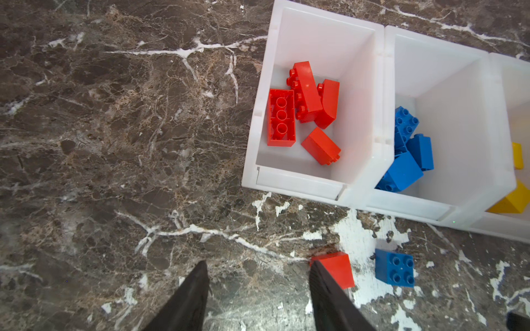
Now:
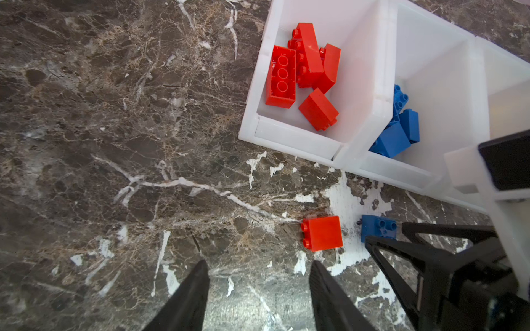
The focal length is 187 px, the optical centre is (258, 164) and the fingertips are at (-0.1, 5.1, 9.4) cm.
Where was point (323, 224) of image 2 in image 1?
[332, 262]
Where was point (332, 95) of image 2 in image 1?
[334, 128]
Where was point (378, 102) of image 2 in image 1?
[377, 145]
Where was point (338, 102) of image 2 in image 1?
[340, 137]
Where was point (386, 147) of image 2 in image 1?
[394, 180]
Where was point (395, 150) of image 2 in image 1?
[406, 182]
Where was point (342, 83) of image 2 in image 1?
[344, 117]
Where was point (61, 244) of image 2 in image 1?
[93, 294]
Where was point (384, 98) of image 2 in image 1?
[383, 140]
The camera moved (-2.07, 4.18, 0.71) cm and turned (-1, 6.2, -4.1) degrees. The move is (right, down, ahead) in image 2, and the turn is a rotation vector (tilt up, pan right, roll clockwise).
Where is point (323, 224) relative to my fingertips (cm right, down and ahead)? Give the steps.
Match in image 1: (332, 262)
Lens distortion: small
Corrected for the turn = (332, 262) rotated by (1, -6.2, 4.1) degrees = (302, 259)
Disparity in y = 259 − 224 = 35 px
Pixels from centre = 259 − 164 = 95 px
Depth = (focal length × move down − pixels from centre × move ahead) / disparity = (187 × 4.18 − 95 × 0.71) / 35 = (781.66 − 67.45) / 35 = 714.21 / 35 = 20.4 cm
Right of the camera ≈ 7.2 cm
Down from the camera ≈ 6.1 cm
From the fingertips = (right, down, depth) − fingertips = (7.2, 6.1, 20.4) − (-0.1, 5.1, 9.4) = (7.3, 1.0, 11.0) cm
Between the fingers? no
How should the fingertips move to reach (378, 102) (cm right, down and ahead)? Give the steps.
Match in image 1: (377, 145)
Lens distortion: small
Corrected for the turn = (377, 145) rotated by (1, -6.2, 4.1) degrees = (352, 150)
Disparity in y = 150 − 102 = 48 px
Pixels from centre = 150 − 164 = -14 px
Depth = (focal length × move down − pixels from centre × move ahead) / disparity = (187 × 4.18 − (-14) × 0.71) / 48 = (781.66 − (-9.94)) / 48 = 791.6 / 48 = 16.5 cm
Right of the camera ≈ 10.6 cm
Down from the camera ≈ -5.2 cm
From the fingertips = (right, down, depth) − fingertips = (10.6, -5.2, 16.5) − (-0.1, 5.1, 9.4) = (10.7, -10.3, 7.1) cm
Between the fingers? no
